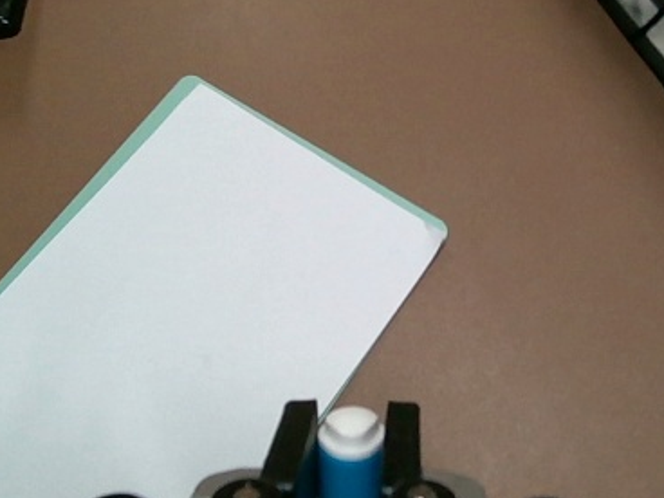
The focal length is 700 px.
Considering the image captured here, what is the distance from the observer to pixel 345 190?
452 millimetres

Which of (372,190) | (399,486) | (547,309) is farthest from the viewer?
(372,190)

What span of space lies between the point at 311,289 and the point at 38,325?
16.9 cm

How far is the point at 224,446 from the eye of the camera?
0.41 m

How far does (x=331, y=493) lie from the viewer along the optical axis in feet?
0.50

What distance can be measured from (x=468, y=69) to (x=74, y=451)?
1.123 feet

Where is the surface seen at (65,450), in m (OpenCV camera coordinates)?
(-0.150, 0.113, 0.420)

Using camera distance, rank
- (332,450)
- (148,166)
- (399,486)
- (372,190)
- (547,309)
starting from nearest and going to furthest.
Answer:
1. (399,486)
2. (332,450)
3. (547,309)
4. (372,190)
5. (148,166)

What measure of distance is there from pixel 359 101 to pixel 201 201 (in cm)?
12.5

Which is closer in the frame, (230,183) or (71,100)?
(230,183)

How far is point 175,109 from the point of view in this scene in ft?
1.62

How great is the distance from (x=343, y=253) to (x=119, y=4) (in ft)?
0.89

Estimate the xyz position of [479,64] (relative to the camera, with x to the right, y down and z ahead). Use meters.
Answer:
(0.103, -0.129, 0.473)

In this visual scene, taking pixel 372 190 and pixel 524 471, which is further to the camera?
pixel 372 190

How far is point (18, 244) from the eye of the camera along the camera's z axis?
1.556 feet

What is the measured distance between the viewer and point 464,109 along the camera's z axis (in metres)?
0.46

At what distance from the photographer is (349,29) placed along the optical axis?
498mm

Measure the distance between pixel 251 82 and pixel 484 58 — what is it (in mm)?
165

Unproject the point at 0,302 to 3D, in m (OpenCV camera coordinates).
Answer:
(-0.206, 0.032, 0.461)

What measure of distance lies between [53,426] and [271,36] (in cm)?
29.2

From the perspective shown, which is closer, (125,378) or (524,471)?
(524,471)

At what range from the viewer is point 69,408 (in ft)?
1.41

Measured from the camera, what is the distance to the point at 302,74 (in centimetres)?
48.9
